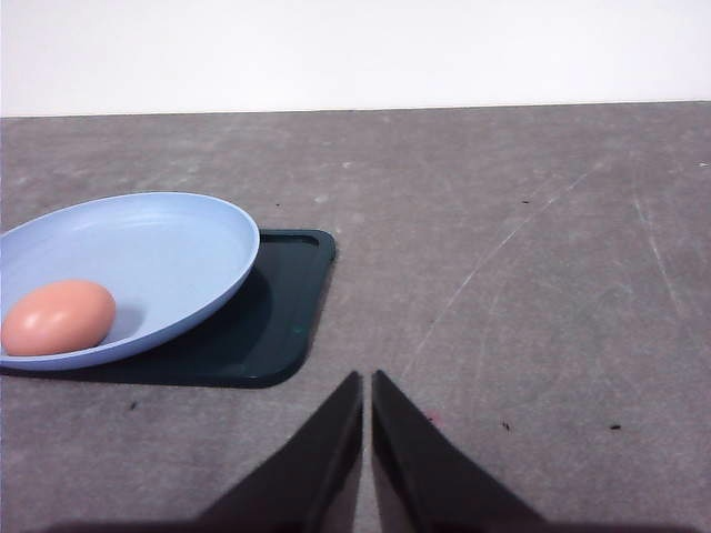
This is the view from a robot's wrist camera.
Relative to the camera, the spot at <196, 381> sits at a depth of 11.1in.
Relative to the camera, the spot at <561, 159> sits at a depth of 20.7in.
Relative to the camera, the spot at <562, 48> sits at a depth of 25.3in.
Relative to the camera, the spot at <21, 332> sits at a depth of 10.4in.
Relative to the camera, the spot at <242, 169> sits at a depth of 21.2in.
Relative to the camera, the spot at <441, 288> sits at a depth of 13.7in.
